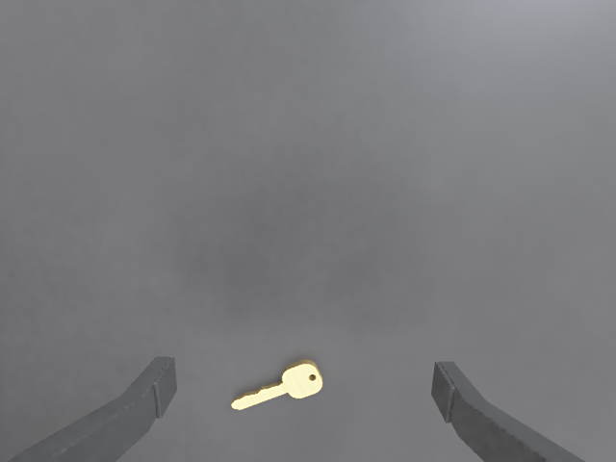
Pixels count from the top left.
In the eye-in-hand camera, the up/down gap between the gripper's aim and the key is 0.028 meters down.
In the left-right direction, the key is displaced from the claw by 0.008 meters left.
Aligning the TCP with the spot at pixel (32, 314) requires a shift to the left.
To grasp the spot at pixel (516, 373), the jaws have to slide right.
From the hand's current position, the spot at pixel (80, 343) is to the left.
